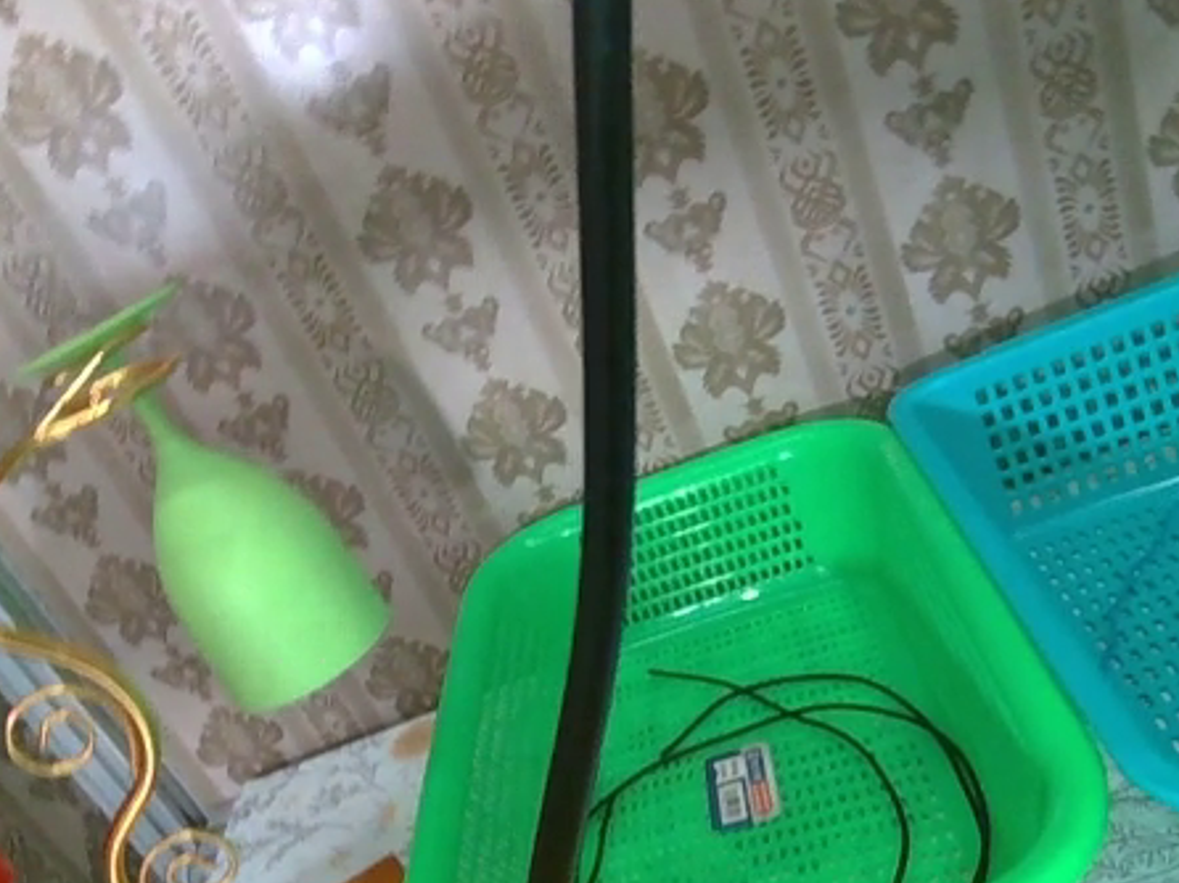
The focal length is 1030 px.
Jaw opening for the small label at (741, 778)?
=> Approximately 35 millimetres.
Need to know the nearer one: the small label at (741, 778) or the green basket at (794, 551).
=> The small label is nearer the lens.
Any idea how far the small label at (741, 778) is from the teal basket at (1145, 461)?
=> Just about 298 millimetres.
